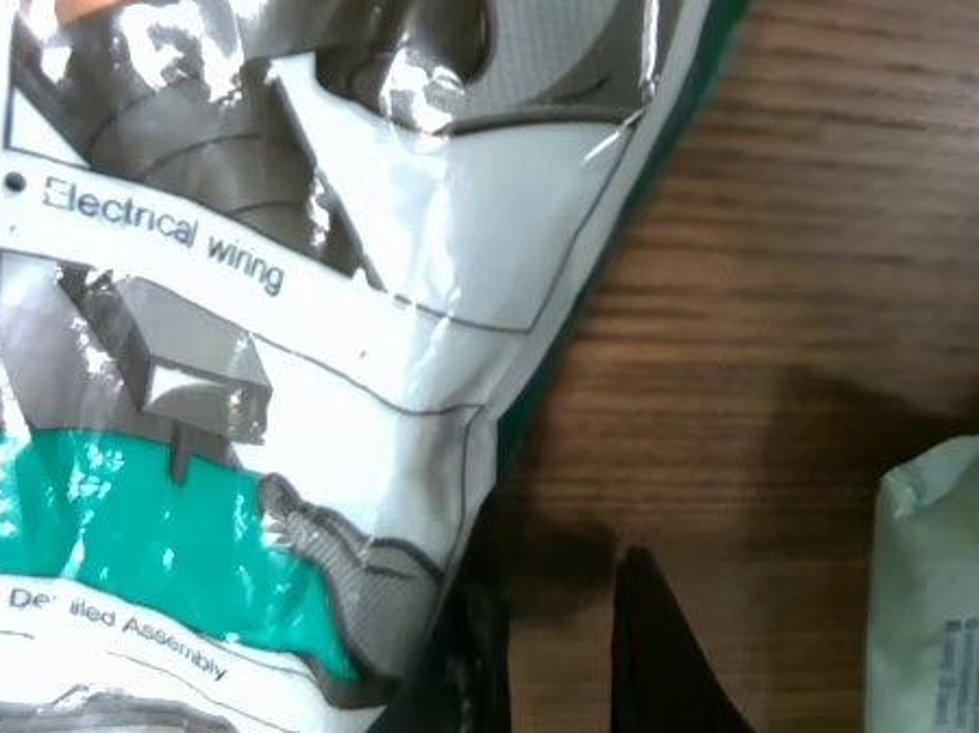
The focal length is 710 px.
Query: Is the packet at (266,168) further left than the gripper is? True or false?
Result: true
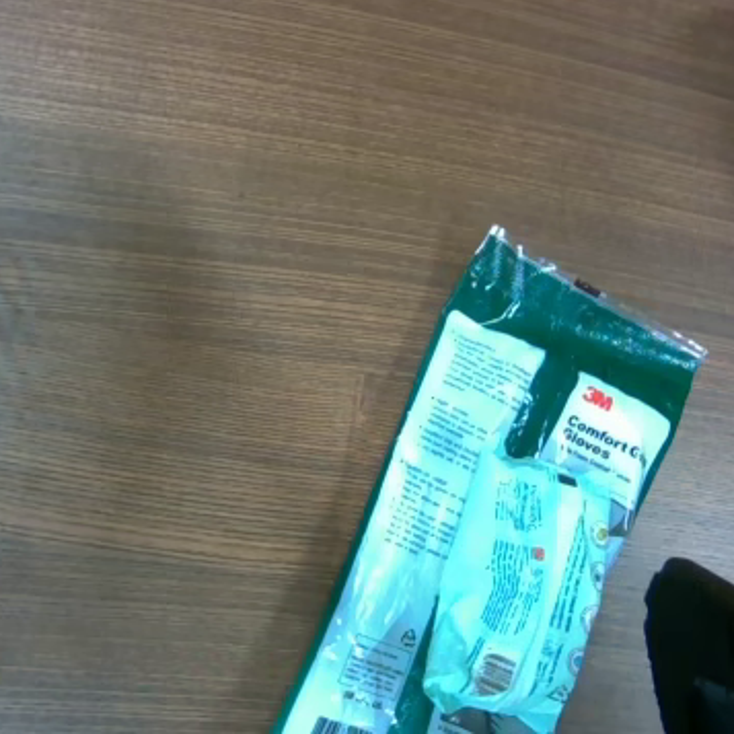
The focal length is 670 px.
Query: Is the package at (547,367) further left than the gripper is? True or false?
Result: false
